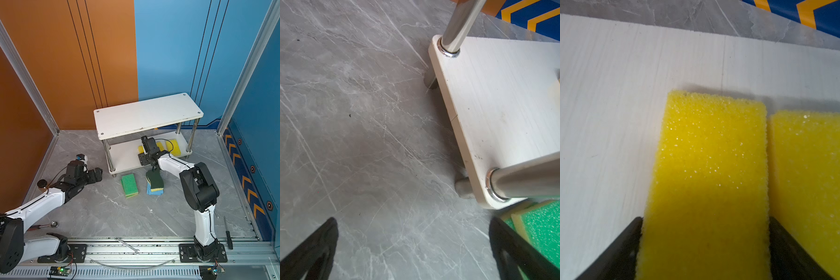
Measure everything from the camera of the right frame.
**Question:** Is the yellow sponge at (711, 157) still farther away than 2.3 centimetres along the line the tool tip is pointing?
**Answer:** no

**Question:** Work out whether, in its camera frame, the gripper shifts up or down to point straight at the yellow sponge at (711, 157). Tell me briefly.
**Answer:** Shift up, then it points at the yellow sponge at (711, 157).

